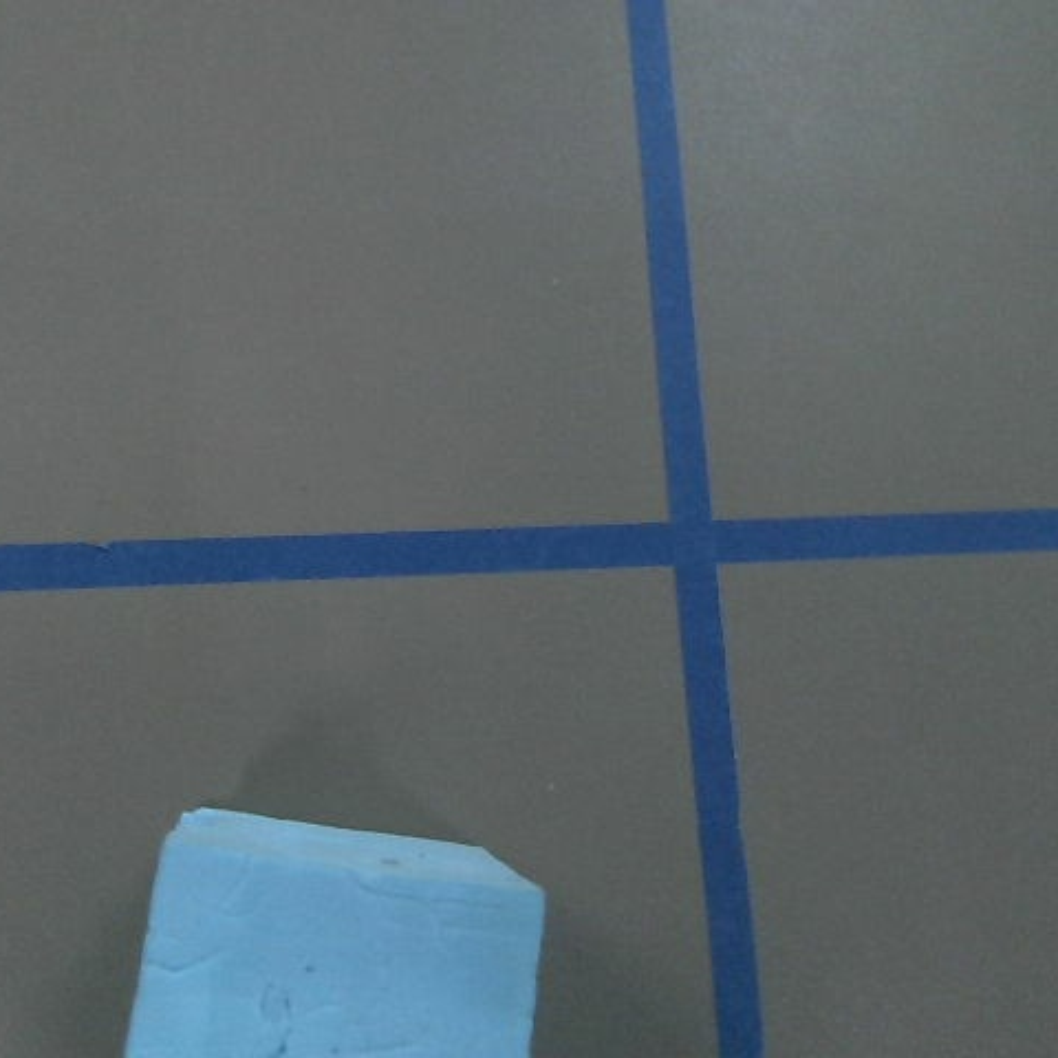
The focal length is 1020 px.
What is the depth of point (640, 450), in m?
0.24
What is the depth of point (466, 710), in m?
0.23
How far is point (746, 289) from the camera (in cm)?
24.7
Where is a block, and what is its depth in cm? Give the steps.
Position in the image: (303, 937)
Opposite edges: (148, 930), (533, 971)
Size in the image = √((533 - 148)² + (971 - 930)²) = 387 px
Actual size ≈ 6.0 cm
Distance = focal length × actual size / size in the image = 1020 × 6.0 / 387 = 15.8 cm
